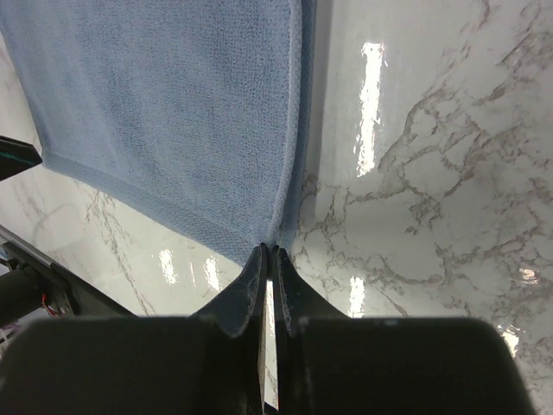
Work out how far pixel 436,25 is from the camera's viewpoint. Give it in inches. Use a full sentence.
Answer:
The scene depth at pixel 436,25 is 3.8 inches.
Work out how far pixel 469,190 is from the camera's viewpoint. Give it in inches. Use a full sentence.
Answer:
The scene depth at pixel 469,190 is 4.3 inches.
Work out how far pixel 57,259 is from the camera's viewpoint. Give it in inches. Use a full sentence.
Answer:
The scene depth at pixel 57,259 is 15.9 inches.
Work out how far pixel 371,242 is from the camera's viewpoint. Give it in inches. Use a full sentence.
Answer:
The scene depth at pixel 371,242 is 5.4 inches.
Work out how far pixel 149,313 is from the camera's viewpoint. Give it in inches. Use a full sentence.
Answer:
The scene depth at pixel 149,313 is 11.9 inches.
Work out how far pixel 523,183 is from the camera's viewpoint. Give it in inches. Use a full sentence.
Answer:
The scene depth at pixel 523,183 is 3.9 inches.
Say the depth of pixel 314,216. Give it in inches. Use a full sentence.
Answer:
The distance from the camera to pixel 314,216 comes out to 5.9 inches.
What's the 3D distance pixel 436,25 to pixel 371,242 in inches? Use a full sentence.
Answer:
The distance separating pixel 436,25 and pixel 371,242 is roughly 3.1 inches.
